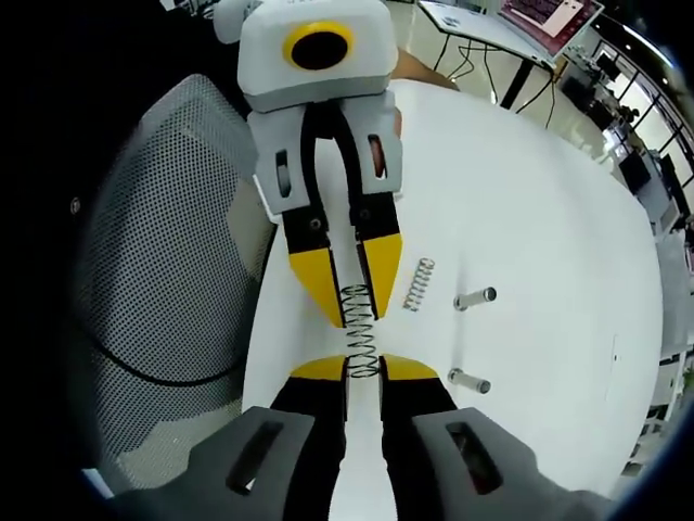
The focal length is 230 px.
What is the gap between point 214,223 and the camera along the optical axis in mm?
183

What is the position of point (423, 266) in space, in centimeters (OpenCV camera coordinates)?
(6.7, 0.8, 22.0)

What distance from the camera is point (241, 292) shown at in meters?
0.218

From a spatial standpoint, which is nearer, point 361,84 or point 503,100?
point 361,84

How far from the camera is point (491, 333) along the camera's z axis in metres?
0.201

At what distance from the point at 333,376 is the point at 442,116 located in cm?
38.8

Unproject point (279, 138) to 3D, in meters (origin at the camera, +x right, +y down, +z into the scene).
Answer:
(-0.038, -0.061, 0.101)

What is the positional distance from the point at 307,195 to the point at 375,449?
22.8 centimetres

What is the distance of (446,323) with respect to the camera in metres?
0.206

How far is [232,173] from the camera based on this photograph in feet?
0.636

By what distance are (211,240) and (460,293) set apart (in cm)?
24.7

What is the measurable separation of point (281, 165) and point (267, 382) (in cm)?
19.3

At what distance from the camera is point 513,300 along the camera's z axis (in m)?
0.213

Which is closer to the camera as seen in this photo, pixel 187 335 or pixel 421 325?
pixel 187 335

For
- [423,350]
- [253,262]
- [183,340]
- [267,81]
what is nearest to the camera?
[267,81]

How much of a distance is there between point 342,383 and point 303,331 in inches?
5.14

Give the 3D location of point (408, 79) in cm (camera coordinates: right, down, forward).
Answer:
(10.5, -35.1, 34.4)

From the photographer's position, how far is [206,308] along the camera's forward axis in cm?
17.6

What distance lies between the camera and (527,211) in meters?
0.251

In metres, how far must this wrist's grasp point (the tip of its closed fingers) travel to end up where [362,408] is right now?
0.096

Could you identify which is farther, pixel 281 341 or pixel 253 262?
pixel 253 262

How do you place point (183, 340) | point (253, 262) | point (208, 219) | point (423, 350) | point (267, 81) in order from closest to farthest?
1. point (267, 81)
2. point (183, 340)
3. point (208, 219)
4. point (423, 350)
5. point (253, 262)

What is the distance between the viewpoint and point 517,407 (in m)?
0.170

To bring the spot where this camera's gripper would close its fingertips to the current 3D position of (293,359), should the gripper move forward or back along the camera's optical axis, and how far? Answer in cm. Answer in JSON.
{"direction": "forward", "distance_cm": 7.1}

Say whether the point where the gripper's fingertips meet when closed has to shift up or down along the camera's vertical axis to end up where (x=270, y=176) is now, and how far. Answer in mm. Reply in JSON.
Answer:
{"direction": "up", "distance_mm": 103}

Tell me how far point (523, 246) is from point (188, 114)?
383 millimetres

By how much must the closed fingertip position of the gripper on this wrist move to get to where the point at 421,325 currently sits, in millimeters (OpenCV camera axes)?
(59, 2, 81)
